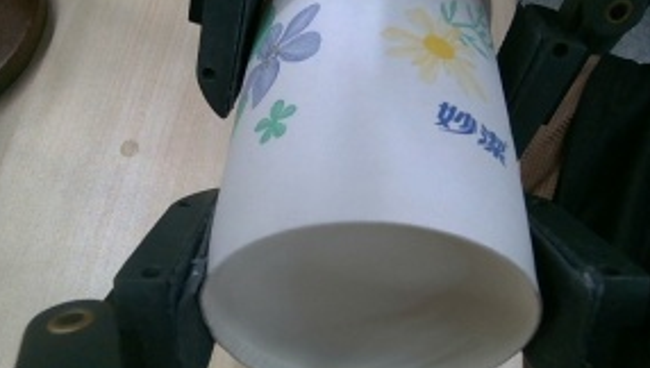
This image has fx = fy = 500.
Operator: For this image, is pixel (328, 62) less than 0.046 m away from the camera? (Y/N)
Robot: N
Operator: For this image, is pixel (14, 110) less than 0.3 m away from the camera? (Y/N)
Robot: Y
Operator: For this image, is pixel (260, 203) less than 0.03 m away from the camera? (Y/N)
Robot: N
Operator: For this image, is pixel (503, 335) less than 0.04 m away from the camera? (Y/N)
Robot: N
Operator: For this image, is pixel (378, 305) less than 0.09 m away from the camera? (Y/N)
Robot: Y
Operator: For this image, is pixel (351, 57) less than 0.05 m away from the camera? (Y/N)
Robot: N
